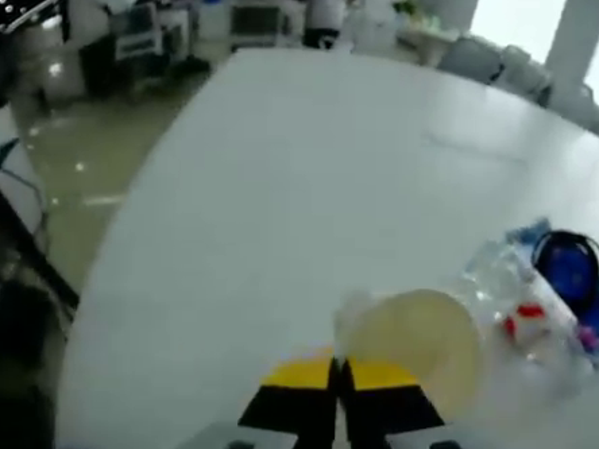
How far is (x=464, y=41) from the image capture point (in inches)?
45.52

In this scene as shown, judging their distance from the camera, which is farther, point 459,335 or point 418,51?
point 418,51

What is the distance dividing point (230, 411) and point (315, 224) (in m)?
0.192

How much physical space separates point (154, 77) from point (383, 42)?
7.709 ft

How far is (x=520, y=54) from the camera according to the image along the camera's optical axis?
5.446ft

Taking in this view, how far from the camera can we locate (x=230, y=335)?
0.677ft

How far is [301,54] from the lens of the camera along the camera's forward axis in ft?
2.595

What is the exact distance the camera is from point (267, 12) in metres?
1.729

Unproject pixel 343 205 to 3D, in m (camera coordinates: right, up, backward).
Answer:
(0.048, 0.021, -0.312)

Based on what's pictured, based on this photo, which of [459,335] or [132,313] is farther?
[132,313]

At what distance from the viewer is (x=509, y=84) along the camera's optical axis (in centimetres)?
166.5

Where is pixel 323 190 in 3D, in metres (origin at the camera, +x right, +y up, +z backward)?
(0.027, 0.039, -0.328)

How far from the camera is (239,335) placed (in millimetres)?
207

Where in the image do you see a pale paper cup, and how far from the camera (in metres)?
(412, 343), 0.093 metres

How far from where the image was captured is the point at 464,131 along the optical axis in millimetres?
496

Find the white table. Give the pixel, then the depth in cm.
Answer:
(297, 178), 34.1 cm

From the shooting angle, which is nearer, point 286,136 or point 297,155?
point 297,155

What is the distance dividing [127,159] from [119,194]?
38.0 centimetres

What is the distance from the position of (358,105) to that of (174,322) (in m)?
0.481
